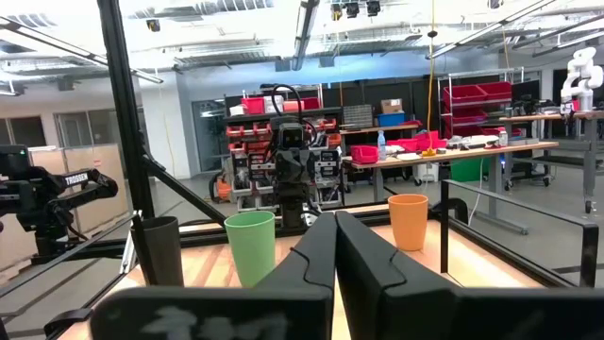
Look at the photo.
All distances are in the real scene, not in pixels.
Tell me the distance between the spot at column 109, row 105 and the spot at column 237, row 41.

2.20 m

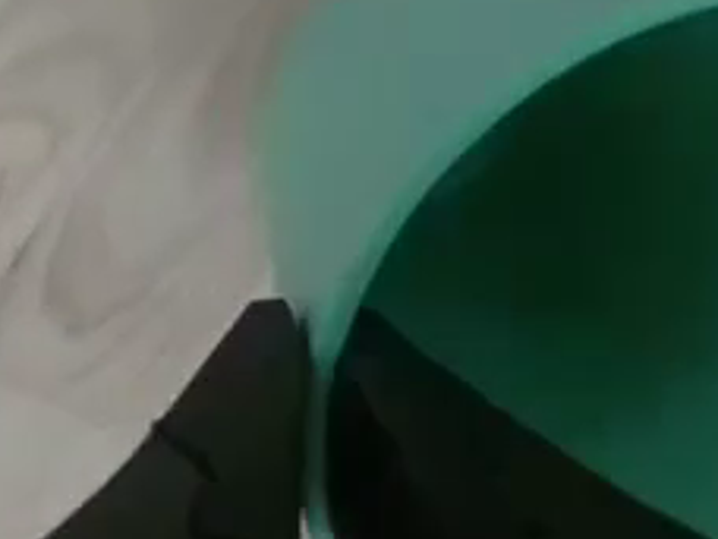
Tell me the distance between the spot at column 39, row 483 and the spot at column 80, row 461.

0.01 m

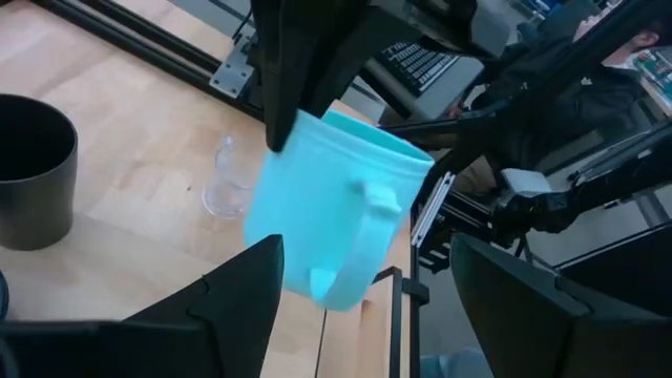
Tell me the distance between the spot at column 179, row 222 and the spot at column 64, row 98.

0.23 m

